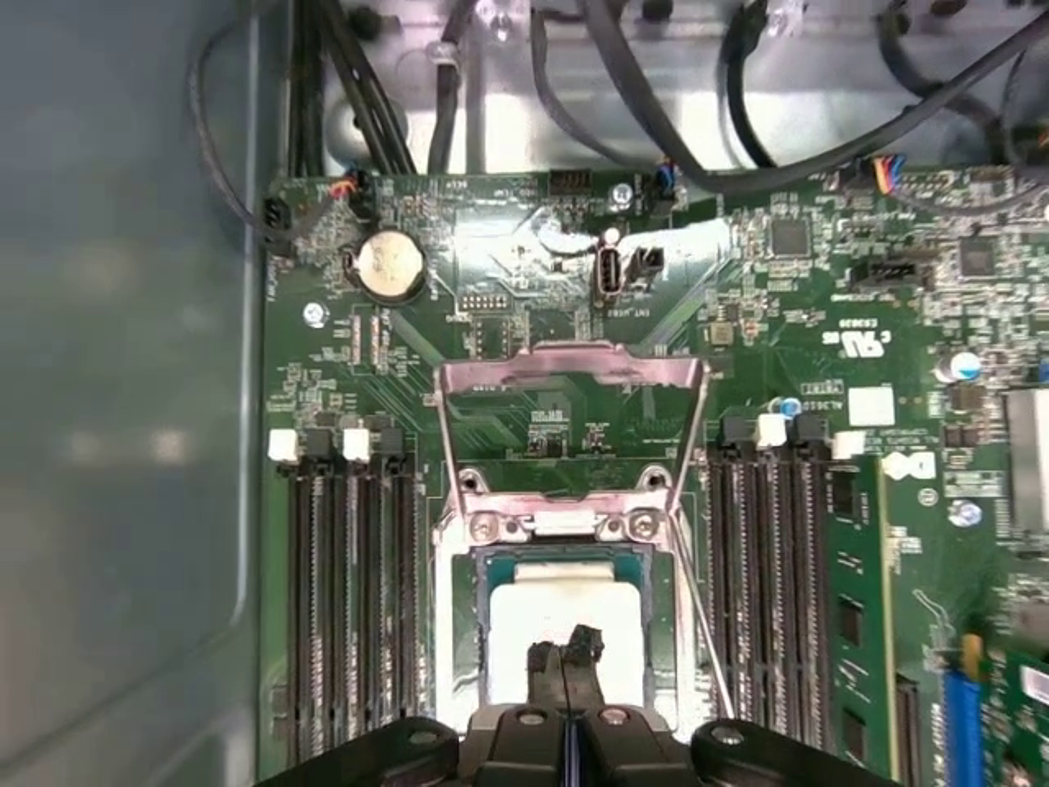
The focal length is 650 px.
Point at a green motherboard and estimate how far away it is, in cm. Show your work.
Pixel: (777, 376)
Edges: (264, 471), (1011, 480)
Apparent span = √((1011 − 264)² + (480 − 471)²) = 747 px
Physical span ≈ 22.5 cm
Depth = focal length × physical span / apparent span = 650 × 22.5 / 747 = 19.6 cm
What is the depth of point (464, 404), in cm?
19.7
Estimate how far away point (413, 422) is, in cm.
19.7
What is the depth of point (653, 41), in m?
0.219
